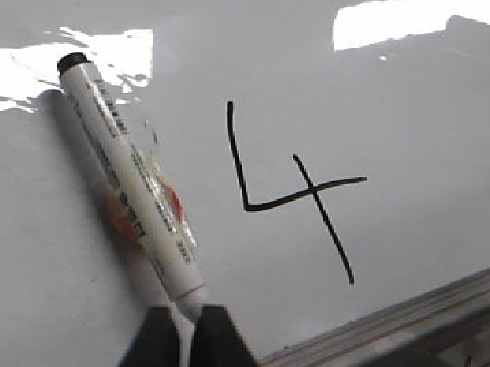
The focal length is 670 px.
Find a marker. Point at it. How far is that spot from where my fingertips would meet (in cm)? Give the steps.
Where the fingertips would meet: pixel (185, 355), depth ≈ 11.6 cm
Marker: pixel (149, 203), depth ≈ 25.9 cm
Ahead = object depth − fingertip depth = 25.9 − 11.6 = 14.3 cm
Right of the fingertips ≈ -1.4 cm
Down from the fingertips ≈ -1.8 cm
Straight-line distance = √(ahead² + right² + down²) = √(14.3² + (-1.4)² + (-1.8)²) = 14.5 cm
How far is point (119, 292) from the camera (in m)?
0.256
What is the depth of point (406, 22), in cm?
38.9
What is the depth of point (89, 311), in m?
0.249
